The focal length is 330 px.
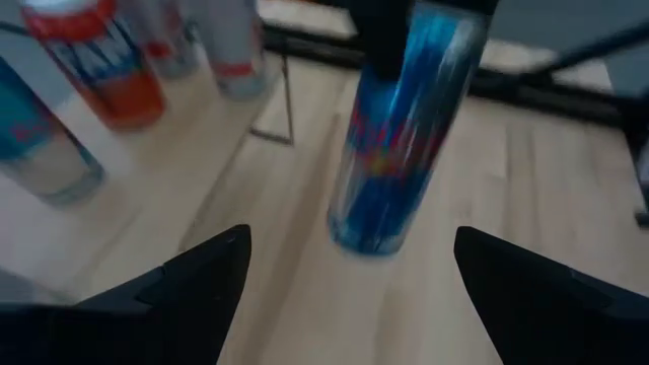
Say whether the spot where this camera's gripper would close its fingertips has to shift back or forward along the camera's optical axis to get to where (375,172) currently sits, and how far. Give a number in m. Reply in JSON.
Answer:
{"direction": "forward", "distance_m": 0.059}

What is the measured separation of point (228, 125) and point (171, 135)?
0.055m

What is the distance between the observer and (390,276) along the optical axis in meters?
0.401

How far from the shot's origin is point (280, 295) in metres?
0.383

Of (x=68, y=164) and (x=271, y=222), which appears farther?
(x=271, y=222)

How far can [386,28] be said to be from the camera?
0.130 m

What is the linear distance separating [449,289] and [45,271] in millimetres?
395

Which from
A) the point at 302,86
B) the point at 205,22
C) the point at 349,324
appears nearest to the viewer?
the point at 205,22

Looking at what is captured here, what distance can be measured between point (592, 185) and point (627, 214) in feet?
0.186

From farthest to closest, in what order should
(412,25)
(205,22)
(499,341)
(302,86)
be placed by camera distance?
(302,86) > (205,22) > (412,25) > (499,341)

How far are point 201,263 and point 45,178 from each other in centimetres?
25.2

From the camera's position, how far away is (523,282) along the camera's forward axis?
0.247 feet

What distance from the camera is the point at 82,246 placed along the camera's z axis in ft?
0.839

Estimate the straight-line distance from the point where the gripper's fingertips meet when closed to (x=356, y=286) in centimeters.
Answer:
30.2

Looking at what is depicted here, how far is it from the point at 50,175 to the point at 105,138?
0.080 metres

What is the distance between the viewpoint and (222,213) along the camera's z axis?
1.442 feet

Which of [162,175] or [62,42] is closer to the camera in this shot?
[62,42]

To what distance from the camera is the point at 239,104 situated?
34.7cm

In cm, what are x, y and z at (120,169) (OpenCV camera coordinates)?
(-18.8, -1.4, 29.7)

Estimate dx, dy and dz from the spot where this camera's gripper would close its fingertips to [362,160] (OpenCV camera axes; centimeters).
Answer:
(0.8, -3.2, 6.1)

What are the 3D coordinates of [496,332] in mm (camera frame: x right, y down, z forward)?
(45, 39, 86)

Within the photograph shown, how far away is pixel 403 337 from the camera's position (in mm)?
364

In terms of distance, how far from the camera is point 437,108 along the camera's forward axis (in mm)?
150

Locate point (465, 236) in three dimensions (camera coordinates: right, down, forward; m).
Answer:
(0.043, 0.016, 0.101)

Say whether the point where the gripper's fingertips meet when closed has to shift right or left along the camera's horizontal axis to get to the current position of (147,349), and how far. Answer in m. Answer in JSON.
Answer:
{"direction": "left", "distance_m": 0.041}

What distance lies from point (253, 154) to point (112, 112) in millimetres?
216

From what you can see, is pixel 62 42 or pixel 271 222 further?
pixel 271 222
